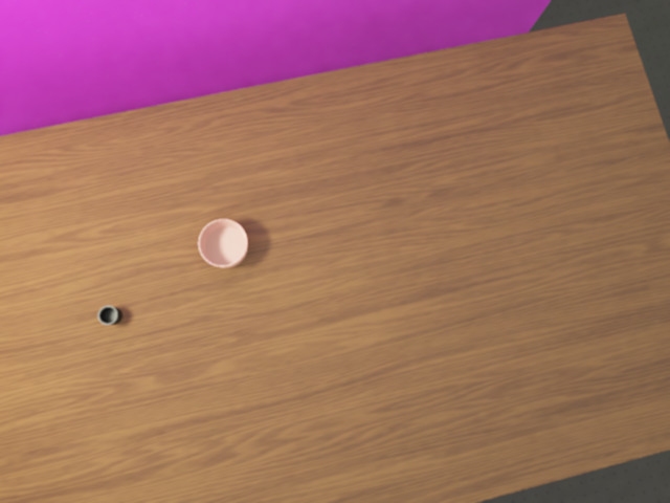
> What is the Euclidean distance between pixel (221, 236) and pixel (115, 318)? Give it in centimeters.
23.8
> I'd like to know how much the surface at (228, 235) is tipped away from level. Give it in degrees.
0
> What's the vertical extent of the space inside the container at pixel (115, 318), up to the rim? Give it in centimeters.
2.9
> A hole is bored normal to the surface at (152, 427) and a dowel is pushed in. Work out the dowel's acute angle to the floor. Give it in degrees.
90
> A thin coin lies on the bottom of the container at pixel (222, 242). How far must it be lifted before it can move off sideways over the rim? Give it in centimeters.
4.2
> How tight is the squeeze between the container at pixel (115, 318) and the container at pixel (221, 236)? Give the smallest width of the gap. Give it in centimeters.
17.9
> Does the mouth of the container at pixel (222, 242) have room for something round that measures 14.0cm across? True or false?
False.
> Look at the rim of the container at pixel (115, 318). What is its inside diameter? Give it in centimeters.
3.0
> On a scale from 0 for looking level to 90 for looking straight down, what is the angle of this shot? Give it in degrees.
80
